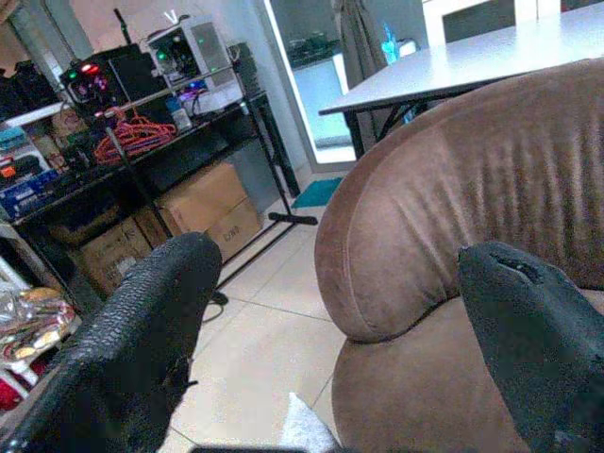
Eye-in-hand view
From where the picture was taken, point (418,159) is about 75 centimeters away.
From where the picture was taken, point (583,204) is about 65 centimeters away.
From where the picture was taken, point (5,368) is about 140 centimeters away.
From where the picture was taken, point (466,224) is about 74 centimeters away.
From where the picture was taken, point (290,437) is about 67 centimeters away.
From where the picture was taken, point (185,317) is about 8 centimeters away.
